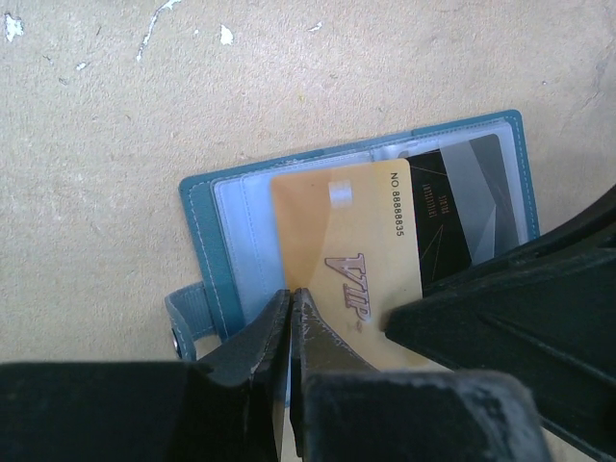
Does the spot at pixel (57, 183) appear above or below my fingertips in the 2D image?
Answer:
Above.
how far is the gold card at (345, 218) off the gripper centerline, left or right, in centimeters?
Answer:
2.1 cm to the right.
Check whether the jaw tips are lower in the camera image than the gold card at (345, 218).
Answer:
Yes.
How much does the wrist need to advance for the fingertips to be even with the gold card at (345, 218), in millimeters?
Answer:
About 22 mm.
